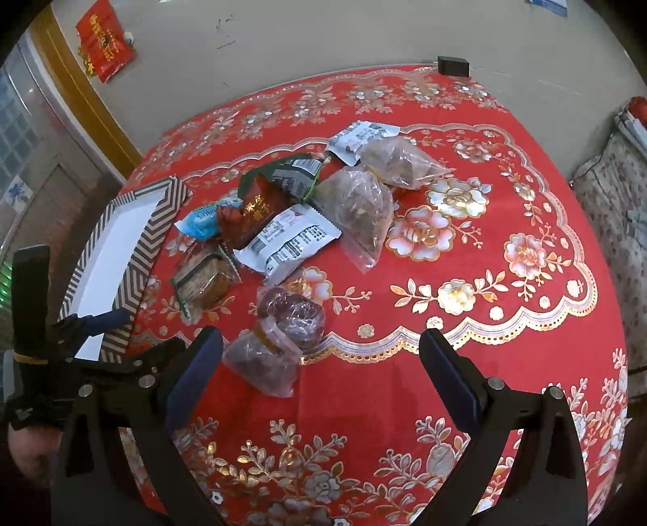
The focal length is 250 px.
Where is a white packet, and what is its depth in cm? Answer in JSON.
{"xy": [299, 231], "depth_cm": 20.9}
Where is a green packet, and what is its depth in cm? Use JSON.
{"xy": [295, 172], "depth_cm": 22.5}
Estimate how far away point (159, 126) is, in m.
0.561
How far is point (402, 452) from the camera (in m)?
0.123
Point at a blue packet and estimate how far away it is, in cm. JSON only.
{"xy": [201, 223], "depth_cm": 21.6}
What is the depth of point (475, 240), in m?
0.183
